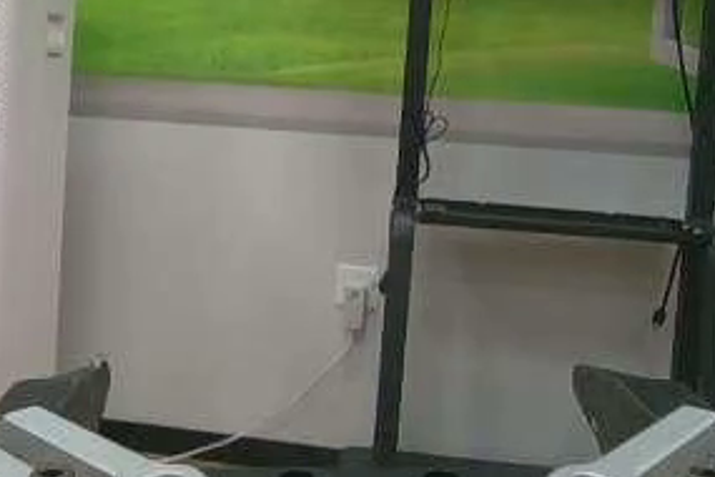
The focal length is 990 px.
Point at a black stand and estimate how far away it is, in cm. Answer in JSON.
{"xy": [706, 264], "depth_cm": 161.7}
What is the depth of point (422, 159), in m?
1.917
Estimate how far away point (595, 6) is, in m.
1.845
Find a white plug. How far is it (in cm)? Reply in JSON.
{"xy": [354, 300], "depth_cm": 193.4}
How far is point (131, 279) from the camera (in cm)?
204.5
